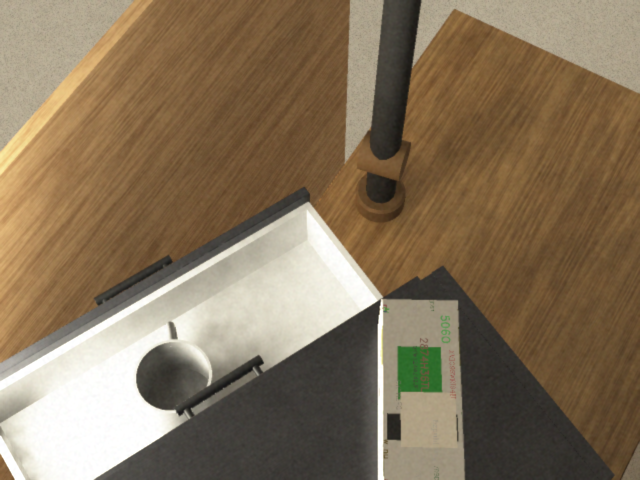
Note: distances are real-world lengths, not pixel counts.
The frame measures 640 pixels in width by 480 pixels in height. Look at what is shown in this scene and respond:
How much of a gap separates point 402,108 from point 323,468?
599mm

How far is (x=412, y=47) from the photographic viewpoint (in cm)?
135.7

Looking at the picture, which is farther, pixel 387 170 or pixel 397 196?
pixel 397 196

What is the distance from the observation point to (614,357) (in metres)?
1.568

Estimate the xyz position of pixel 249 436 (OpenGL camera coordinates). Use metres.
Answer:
(-0.066, -0.184, -1.024)

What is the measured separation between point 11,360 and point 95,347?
10.0cm

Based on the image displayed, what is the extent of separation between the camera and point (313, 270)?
1358mm

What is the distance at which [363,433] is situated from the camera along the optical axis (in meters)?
1.025

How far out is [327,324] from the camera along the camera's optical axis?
1.324 meters

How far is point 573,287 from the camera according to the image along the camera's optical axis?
5.315ft

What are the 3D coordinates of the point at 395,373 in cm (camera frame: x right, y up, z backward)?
(6.8, -12.0, -98.1)

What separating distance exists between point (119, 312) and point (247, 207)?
33.14 inches

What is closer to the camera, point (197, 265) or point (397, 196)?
point (197, 265)

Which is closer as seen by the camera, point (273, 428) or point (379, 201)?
point (273, 428)

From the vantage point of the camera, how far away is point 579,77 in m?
1.800

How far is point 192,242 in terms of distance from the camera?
190.2cm

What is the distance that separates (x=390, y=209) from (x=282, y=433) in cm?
67.4
